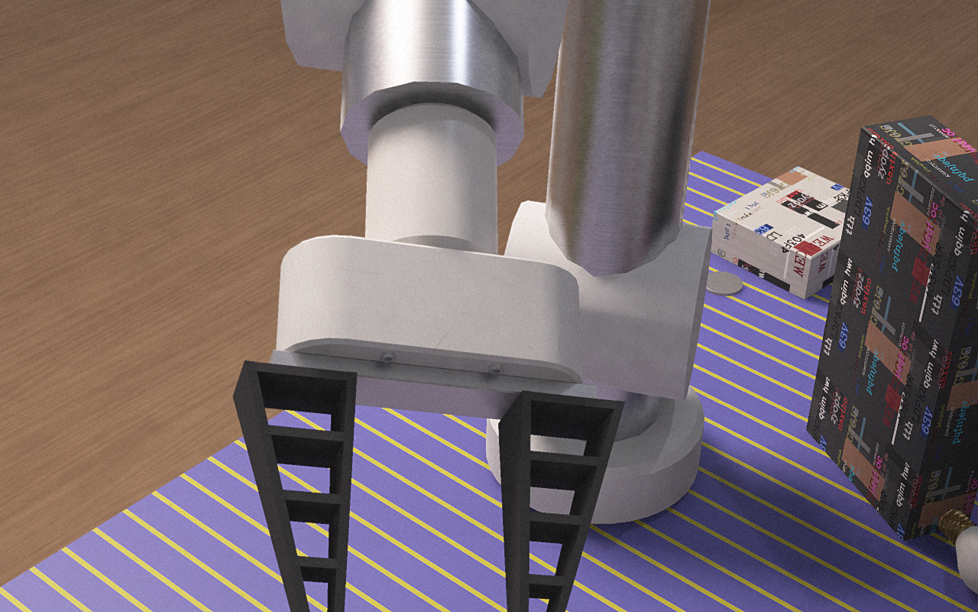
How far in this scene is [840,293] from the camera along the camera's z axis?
754 mm

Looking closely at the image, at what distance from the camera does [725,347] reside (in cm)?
87.0

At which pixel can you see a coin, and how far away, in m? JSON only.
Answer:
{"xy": [723, 284], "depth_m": 0.920}

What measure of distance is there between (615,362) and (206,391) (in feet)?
4.47

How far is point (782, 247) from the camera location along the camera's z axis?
35.75 inches

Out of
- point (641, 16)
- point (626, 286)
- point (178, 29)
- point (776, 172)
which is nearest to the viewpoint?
point (641, 16)

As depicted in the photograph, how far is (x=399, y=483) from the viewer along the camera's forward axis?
767 millimetres

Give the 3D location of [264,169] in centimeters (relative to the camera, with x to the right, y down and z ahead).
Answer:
(-35.3, -21.5, 247.5)

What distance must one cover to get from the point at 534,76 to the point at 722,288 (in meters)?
0.39

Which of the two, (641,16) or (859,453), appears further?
(859,453)

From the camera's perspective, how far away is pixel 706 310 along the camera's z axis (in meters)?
0.90

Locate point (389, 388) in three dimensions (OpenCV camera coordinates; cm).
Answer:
(-3.1, 2.5, 48.3)

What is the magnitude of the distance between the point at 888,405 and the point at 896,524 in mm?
59

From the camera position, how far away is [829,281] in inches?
36.37

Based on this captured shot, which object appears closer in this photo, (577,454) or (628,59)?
(628,59)

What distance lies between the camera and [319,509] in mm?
461

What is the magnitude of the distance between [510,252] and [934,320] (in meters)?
0.19

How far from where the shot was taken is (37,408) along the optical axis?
6.431ft
